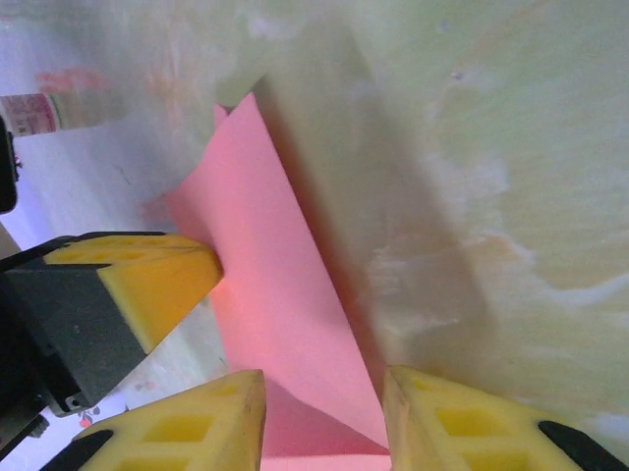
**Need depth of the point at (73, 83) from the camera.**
228 millimeters

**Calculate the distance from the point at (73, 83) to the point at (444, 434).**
267 millimeters

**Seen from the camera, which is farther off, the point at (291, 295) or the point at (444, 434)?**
The point at (291, 295)

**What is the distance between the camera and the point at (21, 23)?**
271 millimeters

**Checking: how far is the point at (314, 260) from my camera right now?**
105 millimeters

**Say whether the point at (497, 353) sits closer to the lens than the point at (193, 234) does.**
Yes

